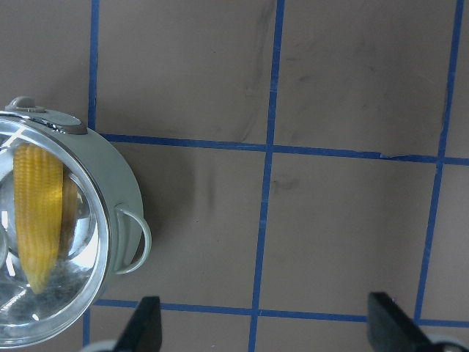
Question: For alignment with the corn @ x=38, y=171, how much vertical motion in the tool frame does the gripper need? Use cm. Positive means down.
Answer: -4.3

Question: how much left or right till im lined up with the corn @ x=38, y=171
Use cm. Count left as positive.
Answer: 23.0

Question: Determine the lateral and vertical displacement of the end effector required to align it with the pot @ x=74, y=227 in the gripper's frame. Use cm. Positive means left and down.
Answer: (20.7, 2.7)

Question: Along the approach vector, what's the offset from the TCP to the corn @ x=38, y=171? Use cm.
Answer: 21.8

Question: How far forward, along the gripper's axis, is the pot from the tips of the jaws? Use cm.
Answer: 24.6

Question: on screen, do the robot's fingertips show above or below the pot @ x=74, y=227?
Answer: below

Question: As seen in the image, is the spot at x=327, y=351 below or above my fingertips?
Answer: below

